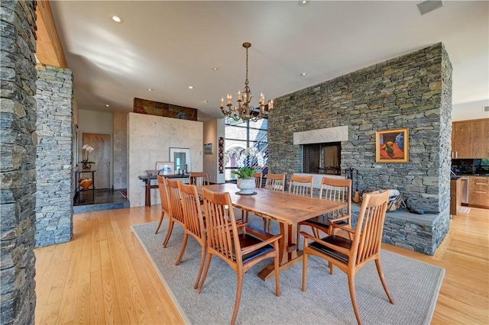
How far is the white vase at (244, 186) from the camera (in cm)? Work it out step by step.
Edge pixels: (236, 185), (255, 185)
Real span ≈ 25.7 cm
Span in pixels = 255 - 236 = 19 px
Focal length ≈ 200 px
Depth = focal length · real span / span in pixels = 200 · 25.7 / 19 = 270.5 cm
